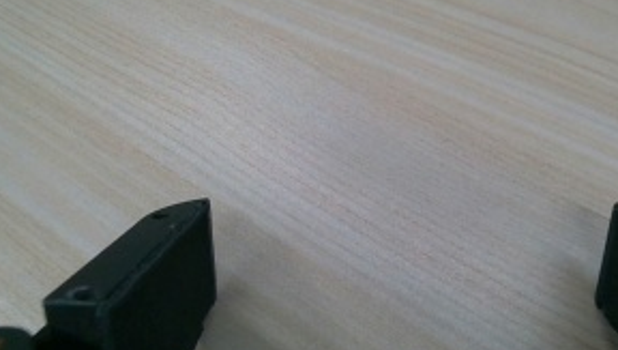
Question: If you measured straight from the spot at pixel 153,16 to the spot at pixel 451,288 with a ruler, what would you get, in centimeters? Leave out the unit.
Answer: 12.0

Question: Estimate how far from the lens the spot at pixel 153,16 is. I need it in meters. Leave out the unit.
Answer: 0.151

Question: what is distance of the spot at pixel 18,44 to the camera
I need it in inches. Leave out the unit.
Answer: 5.9

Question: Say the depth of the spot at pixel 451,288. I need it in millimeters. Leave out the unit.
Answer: 100

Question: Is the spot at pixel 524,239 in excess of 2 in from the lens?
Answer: Yep

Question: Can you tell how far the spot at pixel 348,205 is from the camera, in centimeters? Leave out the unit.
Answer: 11.3

